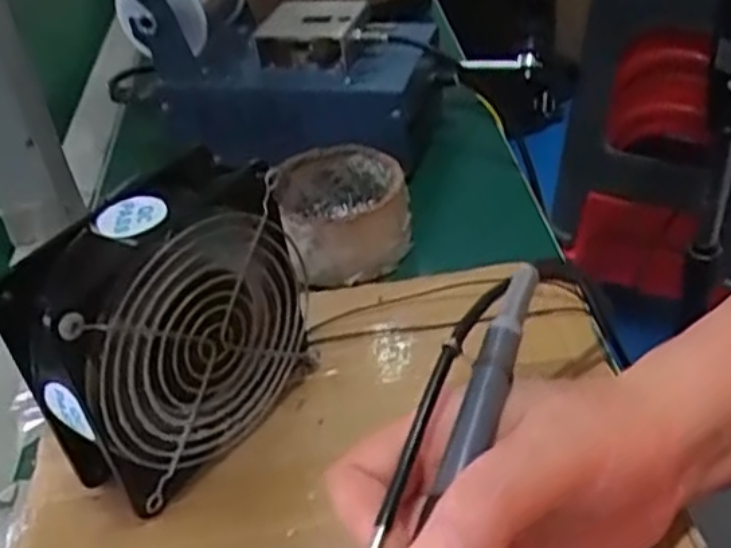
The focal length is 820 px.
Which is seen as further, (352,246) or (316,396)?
(352,246)

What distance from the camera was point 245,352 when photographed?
1.221 feet

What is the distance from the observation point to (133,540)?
0.357 metres

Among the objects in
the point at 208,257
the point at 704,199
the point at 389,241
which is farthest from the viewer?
the point at 704,199

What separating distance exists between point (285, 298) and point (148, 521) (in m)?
0.114

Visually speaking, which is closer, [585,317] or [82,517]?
[82,517]

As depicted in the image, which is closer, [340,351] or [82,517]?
[82,517]

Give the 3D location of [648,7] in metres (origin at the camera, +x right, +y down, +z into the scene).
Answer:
(0.409, -0.386, 1.174)

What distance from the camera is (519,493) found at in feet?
0.792

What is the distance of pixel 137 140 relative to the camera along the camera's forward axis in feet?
1.991

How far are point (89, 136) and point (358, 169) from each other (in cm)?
28.4

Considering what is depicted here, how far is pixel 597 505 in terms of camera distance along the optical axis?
10.20 inches

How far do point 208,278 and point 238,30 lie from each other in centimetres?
32.4

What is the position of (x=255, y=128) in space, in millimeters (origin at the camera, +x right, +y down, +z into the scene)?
(-73, -97, 553)

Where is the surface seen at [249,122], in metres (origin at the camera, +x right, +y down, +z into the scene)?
(-0.077, -0.100, 0.549)

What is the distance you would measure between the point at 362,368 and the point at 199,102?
0.830 feet

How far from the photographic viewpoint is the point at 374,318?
446 mm

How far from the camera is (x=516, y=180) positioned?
0.685 metres

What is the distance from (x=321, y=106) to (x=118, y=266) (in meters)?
0.270

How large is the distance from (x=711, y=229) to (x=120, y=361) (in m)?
0.763

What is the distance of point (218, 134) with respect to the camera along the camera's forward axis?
0.560m

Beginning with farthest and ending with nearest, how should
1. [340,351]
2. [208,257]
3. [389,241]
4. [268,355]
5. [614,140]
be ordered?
[614,140]
[389,241]
[340,351]
[268,355]
[208,257]

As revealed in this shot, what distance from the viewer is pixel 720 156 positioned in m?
0.839
